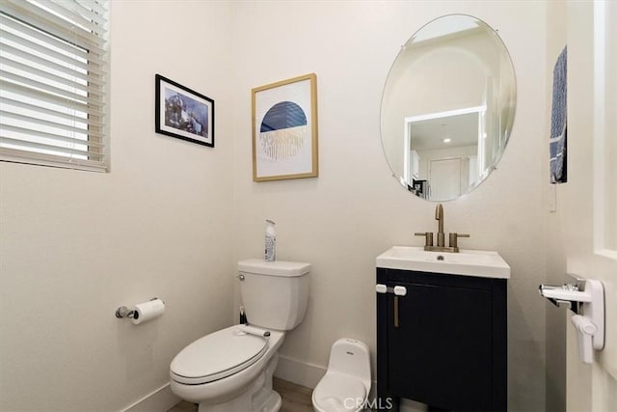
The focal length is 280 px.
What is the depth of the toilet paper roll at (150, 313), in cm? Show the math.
Endpoints: (131, 319), (165, 307)
True size ≈ 17.6 cm
Apparent size = √((165 - 131)² + (319 - 307)²) = 36 px
Depth = focal length × true size / apparent size = 280 × 17.6 / 36 = 136.9 cm
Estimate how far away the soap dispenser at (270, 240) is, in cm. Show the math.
Endpoints: (271, 220), (269, 261)
True size ≈ 25.9 cm
Apparent size = √((271 - 269)² + (261 - 220)²) = 41 px
Depth = focal length × true size / apparent size = 280 × 25.9 / 41 = 176.9 cm
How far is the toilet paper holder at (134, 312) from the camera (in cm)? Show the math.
Endpoints: (115, 311), (158, 299)
True size ≈ 21.1 cm
Apparent size = √((158 - 115)² + (311 - 299)²) = 45 px
Depth = focal length × true size / apparent size = 280 × 21.1 / 45 = 131.3 cm
